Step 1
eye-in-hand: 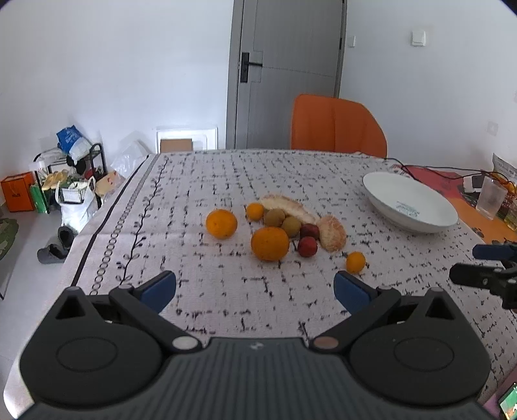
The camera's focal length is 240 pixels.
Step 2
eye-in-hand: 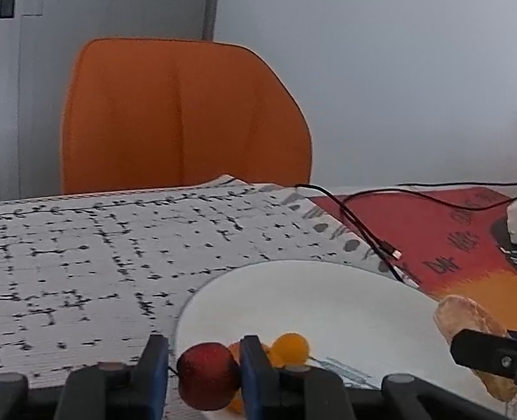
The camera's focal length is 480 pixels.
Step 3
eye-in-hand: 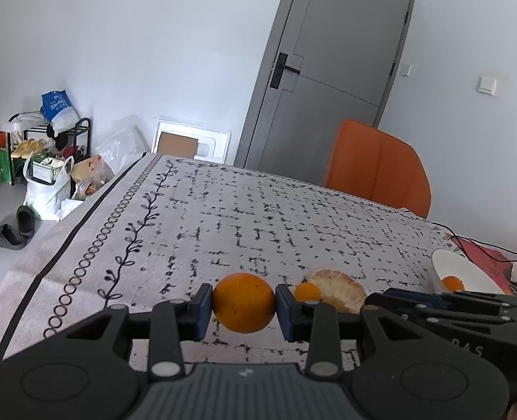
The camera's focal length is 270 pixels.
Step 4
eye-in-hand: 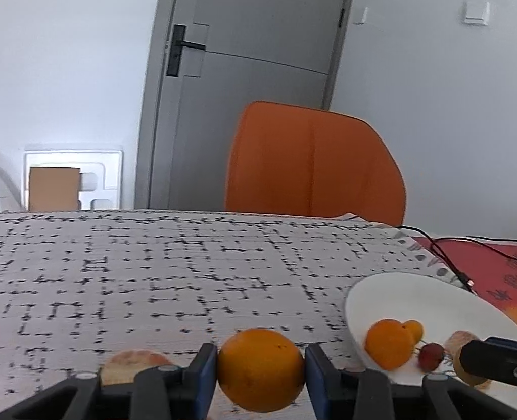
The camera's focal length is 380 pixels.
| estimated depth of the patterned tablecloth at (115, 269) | 14 in. |
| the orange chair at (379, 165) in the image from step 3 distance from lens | 34 in. |
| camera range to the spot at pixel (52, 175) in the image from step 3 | 45 in. |
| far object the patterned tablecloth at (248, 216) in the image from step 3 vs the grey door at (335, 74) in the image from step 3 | The grey door. |
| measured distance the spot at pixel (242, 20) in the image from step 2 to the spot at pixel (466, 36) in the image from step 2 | 35 in. |
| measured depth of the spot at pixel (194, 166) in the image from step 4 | 68 in. |
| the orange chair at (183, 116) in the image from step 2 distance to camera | 32 in. |
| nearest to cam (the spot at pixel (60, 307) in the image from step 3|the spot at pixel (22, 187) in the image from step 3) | The spot at pixel (60, 307) in the image from step 3. |
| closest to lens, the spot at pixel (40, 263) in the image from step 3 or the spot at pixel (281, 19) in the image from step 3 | The spot at pixel (40, 263) in the image from step 3. |
